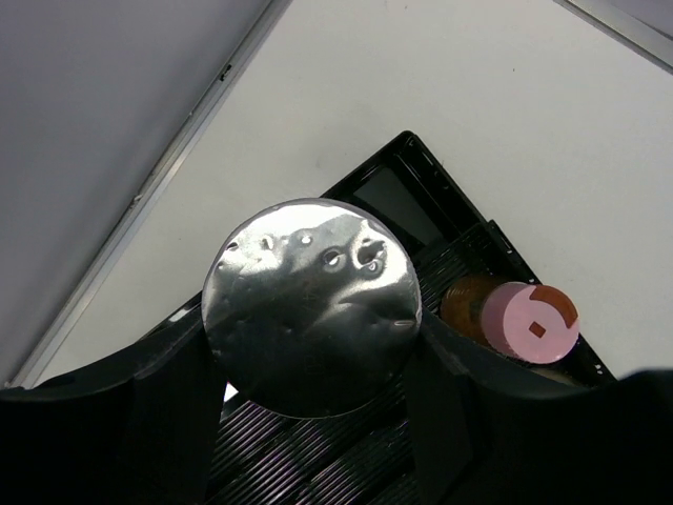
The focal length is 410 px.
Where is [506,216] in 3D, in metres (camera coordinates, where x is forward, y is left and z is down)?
(0.358, -0.152, -0.038)

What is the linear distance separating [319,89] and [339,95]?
1.8cm

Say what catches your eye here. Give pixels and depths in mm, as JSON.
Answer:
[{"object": "pink-capped bottle", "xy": [529, 325], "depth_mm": 240}]

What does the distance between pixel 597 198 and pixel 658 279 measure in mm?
89

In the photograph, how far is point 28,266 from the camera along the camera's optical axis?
1.061 ft

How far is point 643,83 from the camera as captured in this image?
0.371m

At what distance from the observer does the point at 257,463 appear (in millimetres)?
320

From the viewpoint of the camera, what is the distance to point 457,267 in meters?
0.342

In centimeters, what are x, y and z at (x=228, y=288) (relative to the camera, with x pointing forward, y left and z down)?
(10.1, 2.5, 0.7)

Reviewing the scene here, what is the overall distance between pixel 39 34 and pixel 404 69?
270 millimetres

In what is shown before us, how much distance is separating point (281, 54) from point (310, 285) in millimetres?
326

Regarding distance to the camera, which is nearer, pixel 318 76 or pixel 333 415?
pixel 333 415

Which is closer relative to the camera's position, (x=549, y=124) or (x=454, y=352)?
(x=454, y=352)

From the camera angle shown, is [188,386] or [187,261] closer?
[188,386]

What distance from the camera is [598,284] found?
35.6cm

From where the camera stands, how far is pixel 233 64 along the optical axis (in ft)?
1.293

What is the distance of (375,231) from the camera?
0.336ft

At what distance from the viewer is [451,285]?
13.41 inches
